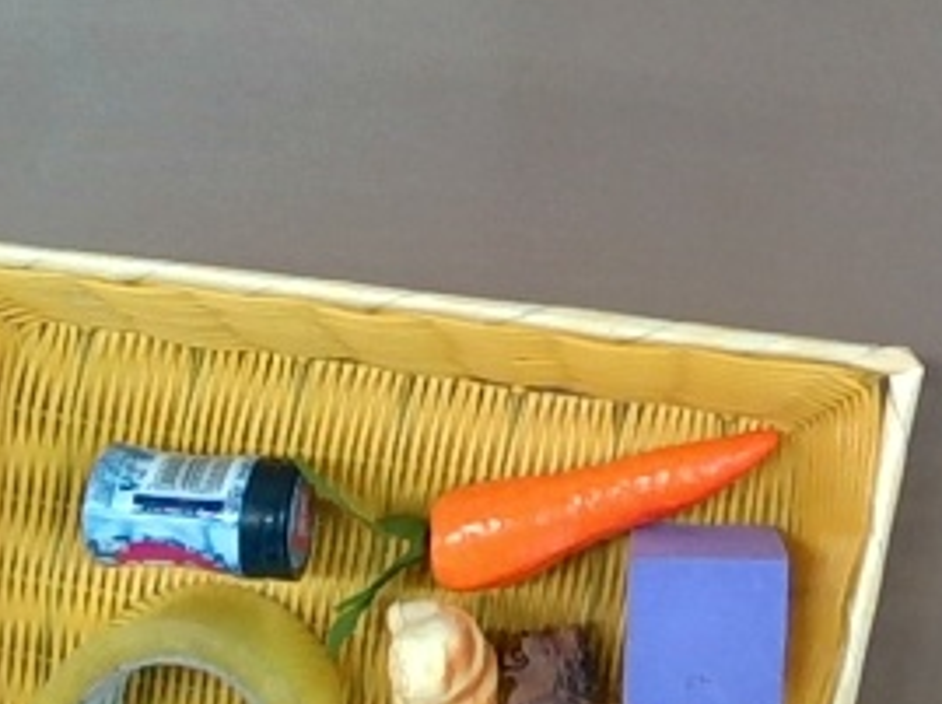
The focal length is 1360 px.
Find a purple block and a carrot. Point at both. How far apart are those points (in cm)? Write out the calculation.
Purple block: pixel (709, 590), depth ≈ 50.1 cm
Carrot: pixel (499, 530), depth ≈ 52.7 cm
Difference in the image plane ≈ 8.3 cm
Depth difference = 52.7 - 50.1 = 2.6 cm
Distance = sqrt(difference in the image plane^2 + depth difference^2) = sqrt(8.3^2 + 2.6^2) = 8.7 cm
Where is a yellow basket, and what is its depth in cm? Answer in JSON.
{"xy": [1, 366], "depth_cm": 54.9}
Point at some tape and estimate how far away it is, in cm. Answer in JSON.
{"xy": [232, 635], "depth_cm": 52.1}
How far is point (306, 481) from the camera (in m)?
0.540
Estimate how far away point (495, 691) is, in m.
0.553
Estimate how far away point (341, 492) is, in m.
0.556
